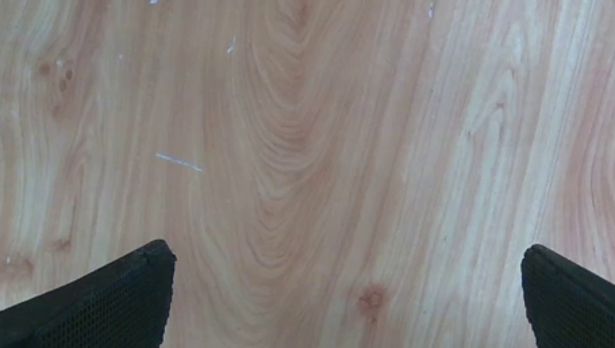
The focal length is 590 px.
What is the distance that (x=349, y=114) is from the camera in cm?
25.1

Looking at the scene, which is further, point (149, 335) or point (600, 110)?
point (600, 110)

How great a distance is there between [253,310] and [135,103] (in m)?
0.105

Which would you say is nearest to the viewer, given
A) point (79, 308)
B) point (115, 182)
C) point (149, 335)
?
point (79, 308)

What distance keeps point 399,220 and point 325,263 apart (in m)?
0.038

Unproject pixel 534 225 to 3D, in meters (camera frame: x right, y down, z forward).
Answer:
(0.097, 0.022, 0.243)

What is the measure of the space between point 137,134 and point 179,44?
1.73 inches

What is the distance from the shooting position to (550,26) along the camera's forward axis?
23.9cm

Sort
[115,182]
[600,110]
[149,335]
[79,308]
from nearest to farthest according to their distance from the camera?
[79,308] → [149,335] → [600,110] → [115,182]

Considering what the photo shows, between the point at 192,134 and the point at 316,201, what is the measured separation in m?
0.062

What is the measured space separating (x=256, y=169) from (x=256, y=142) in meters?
0.012

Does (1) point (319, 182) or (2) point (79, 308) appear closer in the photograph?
(2) point (79, 308)

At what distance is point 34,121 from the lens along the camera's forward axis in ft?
0.882

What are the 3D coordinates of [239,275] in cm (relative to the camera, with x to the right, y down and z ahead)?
(-2.9, 4.5, 26.0)

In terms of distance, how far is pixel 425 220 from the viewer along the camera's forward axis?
0.817ft

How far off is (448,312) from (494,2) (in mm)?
134

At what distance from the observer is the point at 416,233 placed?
0.250 meters

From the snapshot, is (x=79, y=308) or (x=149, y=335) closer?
(x=79, y=308)

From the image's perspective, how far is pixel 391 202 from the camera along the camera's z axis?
25.0 cm

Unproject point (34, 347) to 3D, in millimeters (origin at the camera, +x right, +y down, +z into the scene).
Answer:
(-40, 25, 88)

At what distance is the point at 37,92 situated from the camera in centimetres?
26.8

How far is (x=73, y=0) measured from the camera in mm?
264

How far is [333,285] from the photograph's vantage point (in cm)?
25.5
